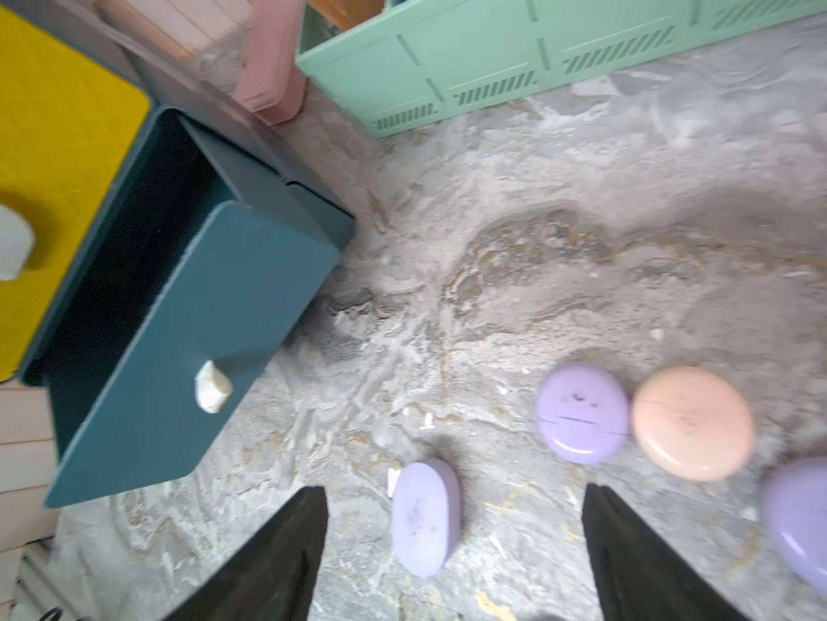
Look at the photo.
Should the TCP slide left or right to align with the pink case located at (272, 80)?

Left

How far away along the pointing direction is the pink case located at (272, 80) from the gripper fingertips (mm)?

359 mm

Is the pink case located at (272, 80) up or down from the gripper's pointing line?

Up

